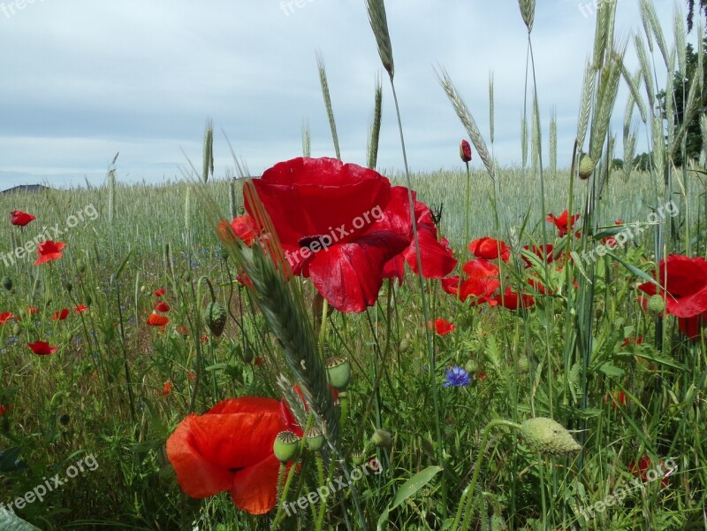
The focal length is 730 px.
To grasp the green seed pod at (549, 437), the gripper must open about 1.2 cm.
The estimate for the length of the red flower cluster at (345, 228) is 9.0 cm.
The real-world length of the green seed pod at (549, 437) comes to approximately 2.3 cm.
